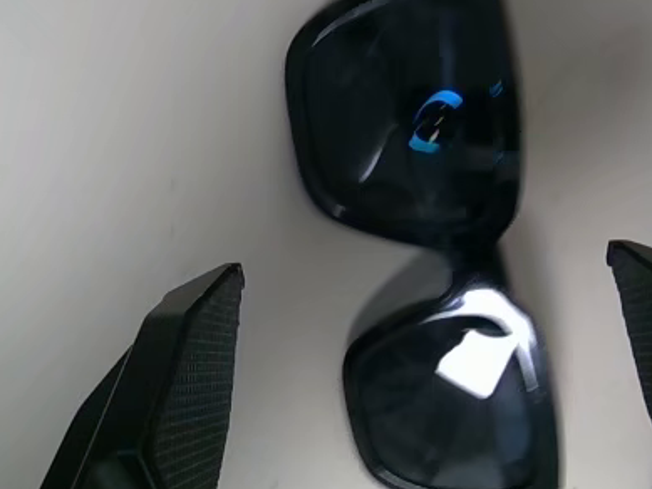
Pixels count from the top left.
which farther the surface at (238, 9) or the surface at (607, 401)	The surface at (607, 401)
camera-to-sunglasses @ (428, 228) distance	16.8 centimeters
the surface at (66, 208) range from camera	16.0 centimeters
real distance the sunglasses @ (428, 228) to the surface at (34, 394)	10.7 centimeters
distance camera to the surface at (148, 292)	16.6 centimeters
